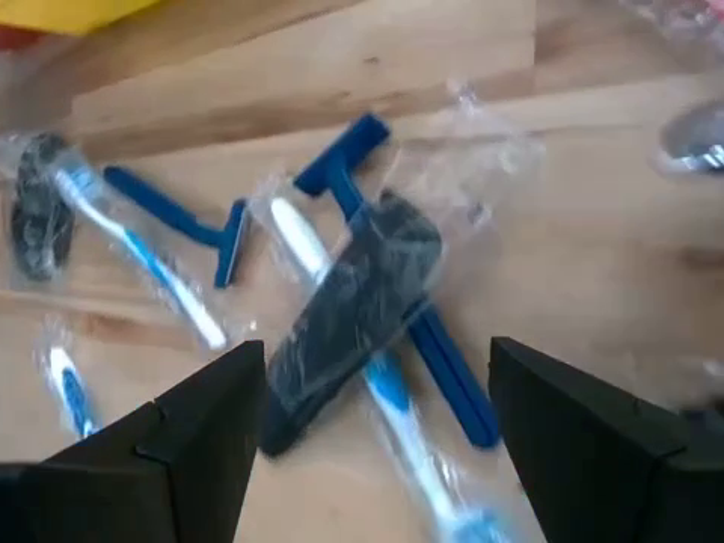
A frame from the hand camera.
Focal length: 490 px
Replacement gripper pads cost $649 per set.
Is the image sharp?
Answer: No, the image looks soft and somewhat blurry.
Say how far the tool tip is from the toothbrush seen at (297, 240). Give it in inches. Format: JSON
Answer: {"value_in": 3.8}
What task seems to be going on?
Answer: Picking up scattered toiletry items
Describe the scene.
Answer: Several blue razors, blue-and-white toothbrushes and dark items in clear plastic wrapping lie scattered on a light wooden surface. Two black gripper fingers reach in from the bottom edge, and a yellow and red item is partly visible at the top left.
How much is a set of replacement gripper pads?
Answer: $649 per set
